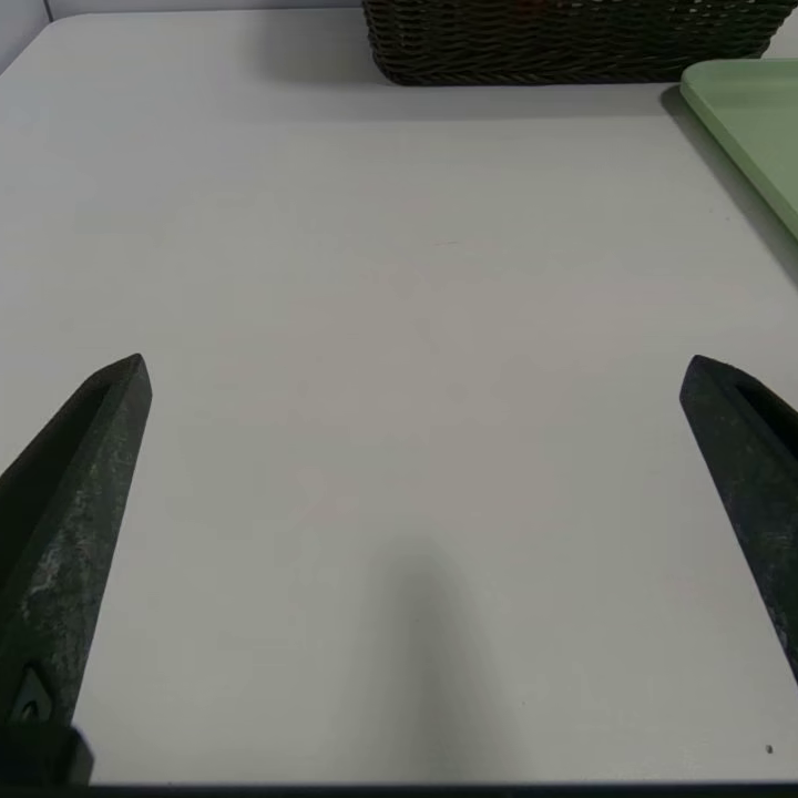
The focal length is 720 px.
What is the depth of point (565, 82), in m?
0.43
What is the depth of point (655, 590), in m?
0.20
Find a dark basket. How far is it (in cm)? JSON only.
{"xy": [581, 45], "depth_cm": 41.1}
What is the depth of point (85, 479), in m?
0.09
